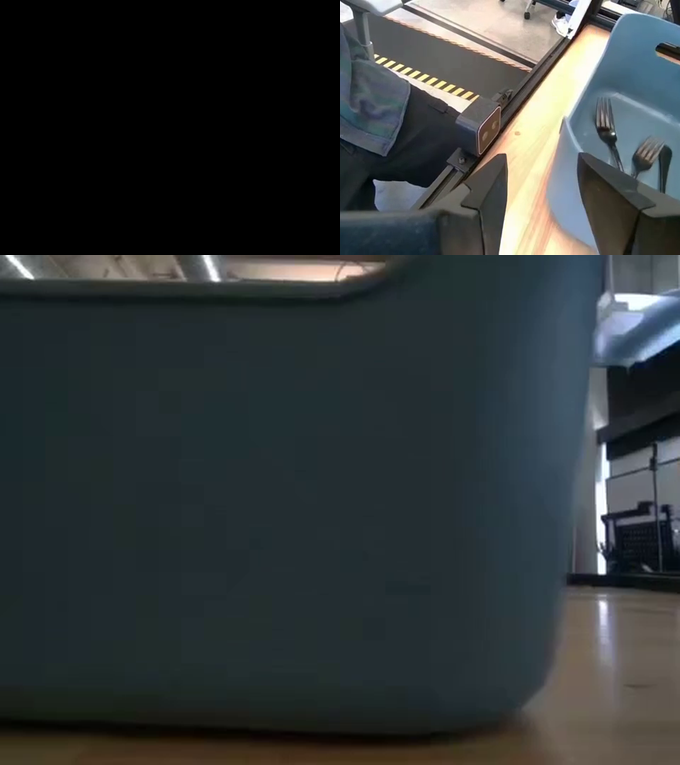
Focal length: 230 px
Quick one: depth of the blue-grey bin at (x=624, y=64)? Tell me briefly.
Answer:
I'd estimate 31.2 centimeters.
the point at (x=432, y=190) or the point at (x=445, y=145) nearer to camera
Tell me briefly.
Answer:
That's the point at (x=432, y=190).
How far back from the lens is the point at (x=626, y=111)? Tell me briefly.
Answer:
About 33.0 centimeters.
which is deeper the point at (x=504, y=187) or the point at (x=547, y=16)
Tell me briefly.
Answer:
The point at (x=547, y=16) is farther.
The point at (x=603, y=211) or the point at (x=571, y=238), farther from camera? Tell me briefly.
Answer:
The point at (x=571, y=238) sits farther back.
